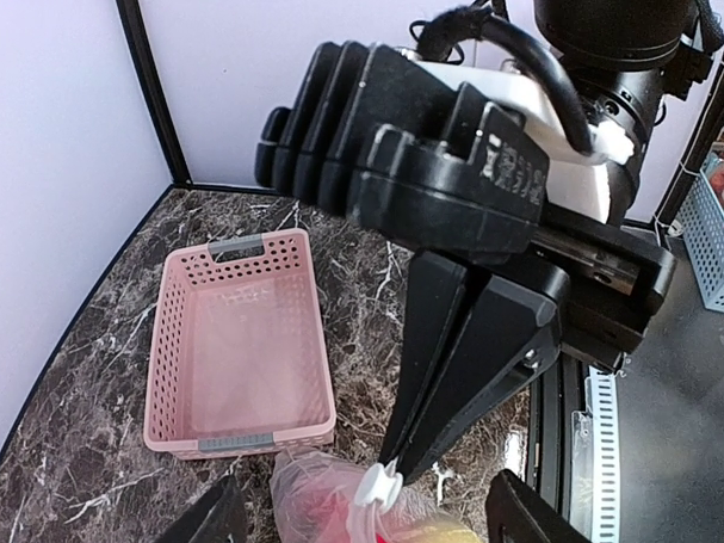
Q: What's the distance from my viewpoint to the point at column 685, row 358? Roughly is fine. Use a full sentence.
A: The distance from the camera to the point at column 685, row 358 comes out to 48 centimeters.
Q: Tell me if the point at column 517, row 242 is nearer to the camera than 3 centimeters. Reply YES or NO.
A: NO
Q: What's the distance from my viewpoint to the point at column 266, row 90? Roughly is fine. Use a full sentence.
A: The depth of the point at column 266, row 90 is 67 centimeters.
